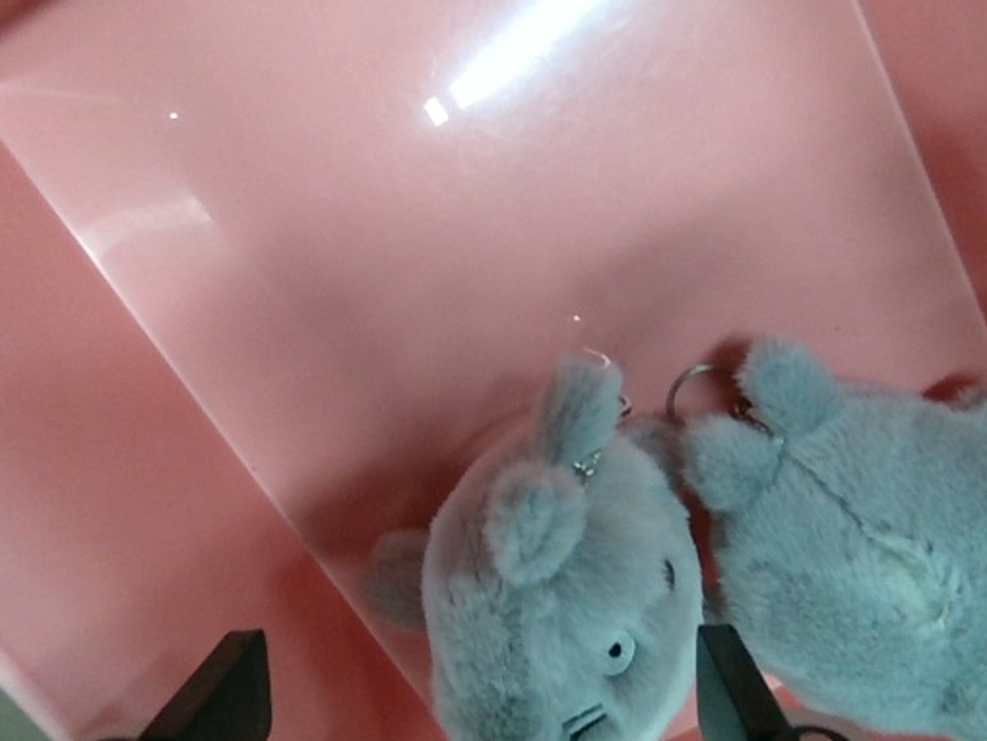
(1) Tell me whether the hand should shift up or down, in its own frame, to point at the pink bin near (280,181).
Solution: Move the gripper up.
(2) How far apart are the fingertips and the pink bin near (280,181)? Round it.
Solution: Around 5 in, I'd say.
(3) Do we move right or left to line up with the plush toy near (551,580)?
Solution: The answer is right.
